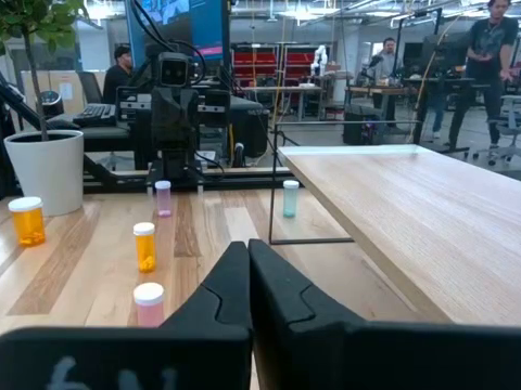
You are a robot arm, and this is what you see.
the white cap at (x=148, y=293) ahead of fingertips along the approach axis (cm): 16.4
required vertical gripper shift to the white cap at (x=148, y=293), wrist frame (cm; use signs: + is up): -13.1
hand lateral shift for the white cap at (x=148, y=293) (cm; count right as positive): -6.5
